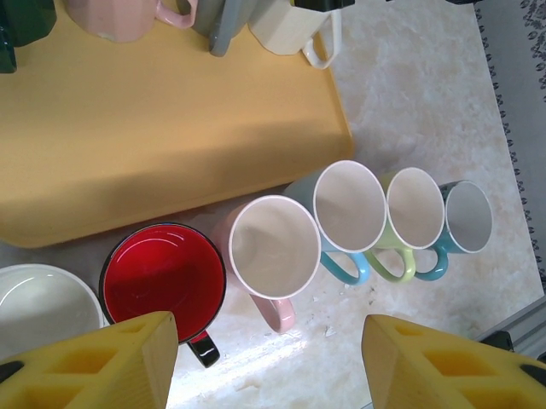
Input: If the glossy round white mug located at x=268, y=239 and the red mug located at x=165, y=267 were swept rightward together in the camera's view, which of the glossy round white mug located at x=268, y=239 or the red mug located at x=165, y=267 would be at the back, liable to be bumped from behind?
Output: the red mug
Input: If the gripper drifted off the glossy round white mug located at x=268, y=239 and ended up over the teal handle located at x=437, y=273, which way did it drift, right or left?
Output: right
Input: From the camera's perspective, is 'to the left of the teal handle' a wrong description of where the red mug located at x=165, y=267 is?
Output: no
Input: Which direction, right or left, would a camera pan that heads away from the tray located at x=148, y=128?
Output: right
